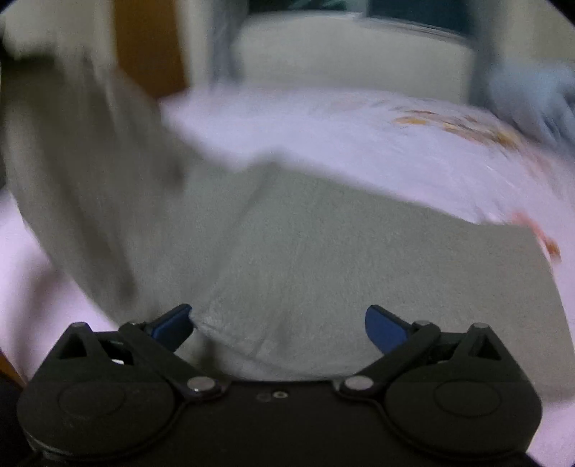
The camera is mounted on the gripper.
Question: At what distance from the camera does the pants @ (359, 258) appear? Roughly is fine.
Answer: about 215 millimetres

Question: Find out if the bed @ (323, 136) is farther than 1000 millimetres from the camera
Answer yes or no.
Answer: no

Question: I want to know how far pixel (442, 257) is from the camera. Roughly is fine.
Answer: about 204 millimetres

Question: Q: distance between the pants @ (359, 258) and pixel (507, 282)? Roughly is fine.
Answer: about 143 millimetres

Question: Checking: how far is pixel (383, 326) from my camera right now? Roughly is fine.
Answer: about 111 millimetres

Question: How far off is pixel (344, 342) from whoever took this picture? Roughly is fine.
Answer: about 159 millimetres

